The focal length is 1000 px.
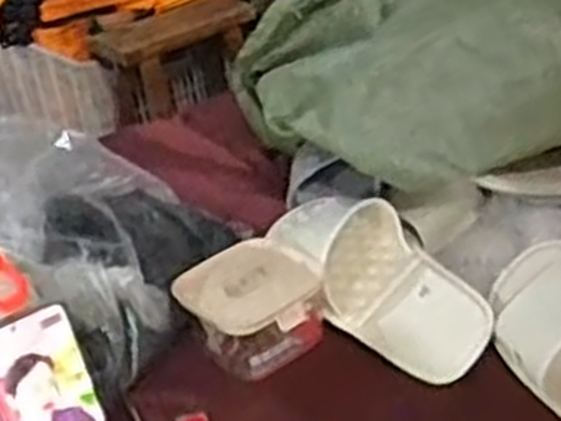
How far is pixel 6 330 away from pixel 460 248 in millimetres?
434

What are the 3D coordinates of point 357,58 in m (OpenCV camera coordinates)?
(0.068, -0.136, 0.881)

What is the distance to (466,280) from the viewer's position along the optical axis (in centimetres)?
91.4

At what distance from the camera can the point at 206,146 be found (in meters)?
1.353

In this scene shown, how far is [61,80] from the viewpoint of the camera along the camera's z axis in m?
2.867

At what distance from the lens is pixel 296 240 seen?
951 millimetres

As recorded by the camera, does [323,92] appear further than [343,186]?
No

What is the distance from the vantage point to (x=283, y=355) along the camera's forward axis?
0.886 m

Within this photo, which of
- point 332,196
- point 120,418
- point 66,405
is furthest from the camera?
point 332,196

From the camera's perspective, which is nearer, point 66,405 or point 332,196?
point 66,405

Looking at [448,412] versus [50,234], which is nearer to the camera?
[448,412]

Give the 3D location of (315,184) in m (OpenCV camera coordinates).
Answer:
(0.039, -0.028, 1.087)

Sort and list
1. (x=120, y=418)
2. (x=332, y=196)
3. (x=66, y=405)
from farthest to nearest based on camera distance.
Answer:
(x=332, y=196)
(x=120, y=418)
(x=66, y=405)

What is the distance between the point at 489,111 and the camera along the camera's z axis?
2.855ft

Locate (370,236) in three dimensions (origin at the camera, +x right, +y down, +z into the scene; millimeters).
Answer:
(89, 25, 982)

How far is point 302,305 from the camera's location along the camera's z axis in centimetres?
88.4

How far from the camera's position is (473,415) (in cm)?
80.7

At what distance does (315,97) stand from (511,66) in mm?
179

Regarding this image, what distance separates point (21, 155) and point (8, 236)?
0.121 m

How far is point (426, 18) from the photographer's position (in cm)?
90.2

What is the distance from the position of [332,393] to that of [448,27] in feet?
1.105

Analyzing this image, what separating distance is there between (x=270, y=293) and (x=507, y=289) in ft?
0.692

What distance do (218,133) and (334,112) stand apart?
20.88 inches
